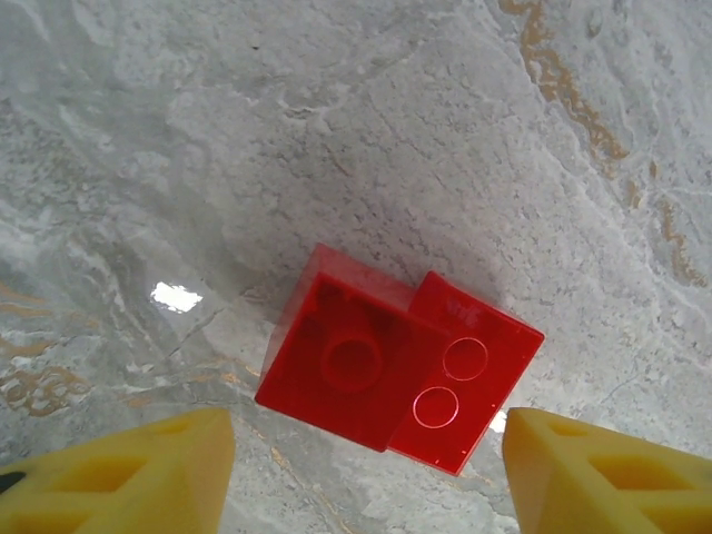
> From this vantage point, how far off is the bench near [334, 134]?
12.2cm.
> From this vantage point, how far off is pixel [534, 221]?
13.4cm.
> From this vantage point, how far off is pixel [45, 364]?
12.8cm.
